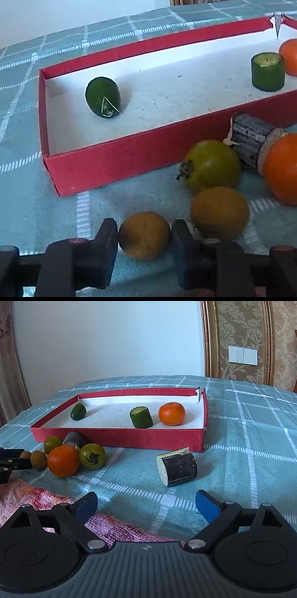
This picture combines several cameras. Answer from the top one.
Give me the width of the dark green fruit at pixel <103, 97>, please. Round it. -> 3 cm
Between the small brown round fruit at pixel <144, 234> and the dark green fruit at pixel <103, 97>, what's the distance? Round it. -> 16 cm
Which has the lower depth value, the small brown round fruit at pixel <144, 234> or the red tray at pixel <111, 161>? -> the small brown round fruit
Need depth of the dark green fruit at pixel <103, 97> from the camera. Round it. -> 28 cm
